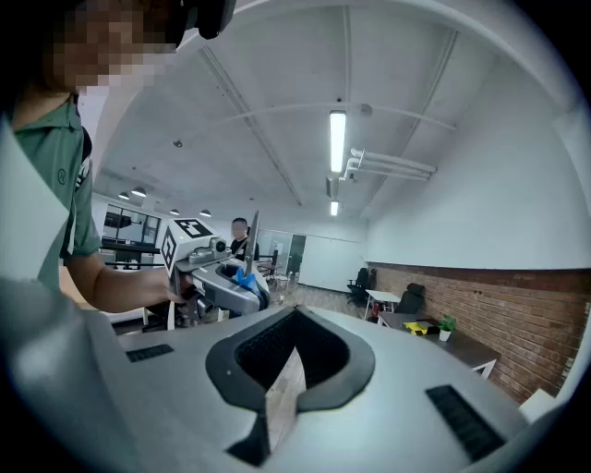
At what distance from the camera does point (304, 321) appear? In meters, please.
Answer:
0.09 m.
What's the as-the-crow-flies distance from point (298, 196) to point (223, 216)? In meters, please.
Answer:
3.28 m.
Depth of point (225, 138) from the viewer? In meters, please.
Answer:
2.25 m.
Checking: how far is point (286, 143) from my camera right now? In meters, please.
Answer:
2.38 m.
